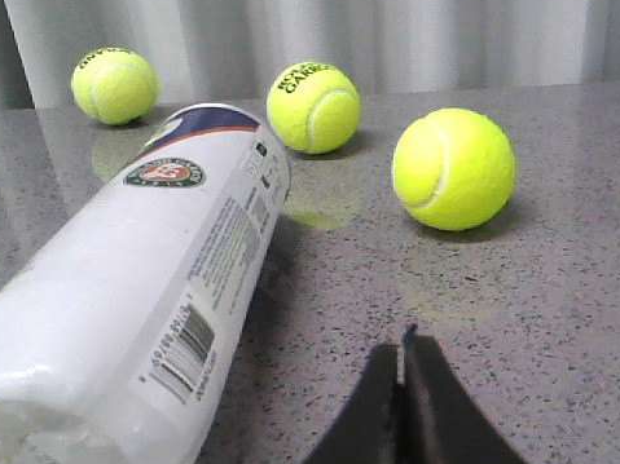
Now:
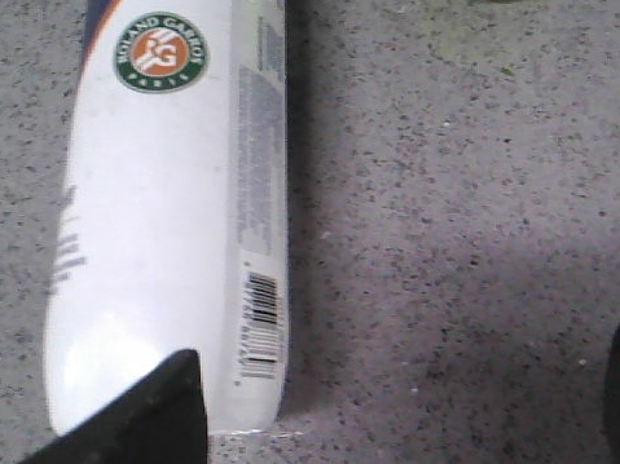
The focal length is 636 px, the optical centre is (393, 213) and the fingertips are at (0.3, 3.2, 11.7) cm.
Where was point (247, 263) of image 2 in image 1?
[190, 296]
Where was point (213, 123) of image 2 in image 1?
[193, 210]
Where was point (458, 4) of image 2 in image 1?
[429, 244]
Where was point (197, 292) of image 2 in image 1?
[133, 289]
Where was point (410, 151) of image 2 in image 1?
[378, 327]
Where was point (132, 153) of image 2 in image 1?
[116, 211]
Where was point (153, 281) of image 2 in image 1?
[92, 271]
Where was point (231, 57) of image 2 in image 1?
[223, 188]
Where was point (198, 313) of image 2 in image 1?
[126, 304]
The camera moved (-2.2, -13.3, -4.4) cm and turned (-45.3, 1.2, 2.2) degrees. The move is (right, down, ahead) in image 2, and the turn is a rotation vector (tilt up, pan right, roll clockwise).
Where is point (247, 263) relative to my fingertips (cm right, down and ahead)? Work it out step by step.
In image 1: (190, 296)
Lens distortion: small
Corrected for the turn = (190, 296) rotated by (45.3, -1.2, -2.2) degrees = (114, -271)
Parallax in y = -271 - 263 = -534 px
Pixels from centre = -271 - 213 = -484 px
Depth = (focal length · move down - pixels from centre · move ahead) / parallax = (636 · (-13.3) - (-484) · (-4.4)) / (-534) = (-8458.8 - 2129.6) / (-534) = -10588.4 / (-534) = 19.8 cm
Right of the camera = (x - centre x) · depth / focal length = (247 - 393) · 19.8 / 636 = -4.5 cm
Down from the camera = (y - centre y) · depth / focal length = (263 - 213) · 19.8 / 636 = 1.6 cm
Offset = (right, down, depth) - fingertips = (-4.5, 1.6, 19.8) - (0.3, 3.2, 11.7) = (-4.8, -1.6, 8.1) cm
Between the fingers? no
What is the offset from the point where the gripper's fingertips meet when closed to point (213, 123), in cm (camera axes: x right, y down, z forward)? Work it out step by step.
In image 1: (193, 210)
Lens distortion: small
Corrected for the turn = (193, 210) rotated by (45.3, -1.2, -2.2) degrees = (77, -425)
Parallax in y = -425 - 123 = -548 px
Pixels from centre = -425 - 213 = -638 px
Depth = (focal length · move down - pixels from centre · move ahead) / parallax = (636 · (-13.3) - (-638) · (-4.4)) / (-548) = (-8458.8 - 2807.2) / (-548) = -11266 / (-548) = 20.6 cm
Right of the camera = (x - centre x) · depth / focal length = (213 - 393) · 20.6 / 636 = -5.8 cm
Down from the camera = (y - centre y) · depth / focal length = (123 - 213) · 20.6 / 636 = -2.9 cm
Offset = (right, down, depth) - fingertips = (-5.8, -2.9, 20.6) - (0.3, 3.2, 11.7) = (-6.1, -6.1, 8.9) cm
Between the fingers? no
